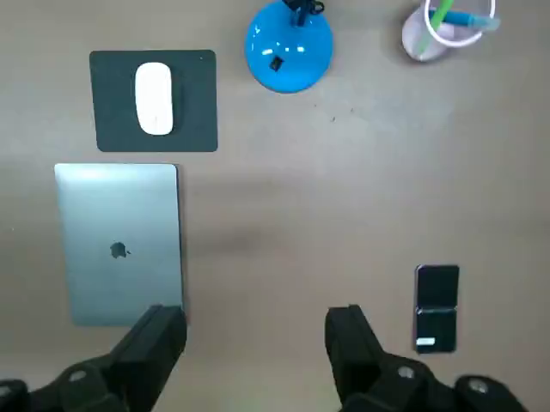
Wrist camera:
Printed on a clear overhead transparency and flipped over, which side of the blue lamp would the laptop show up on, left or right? right
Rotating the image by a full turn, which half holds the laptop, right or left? left
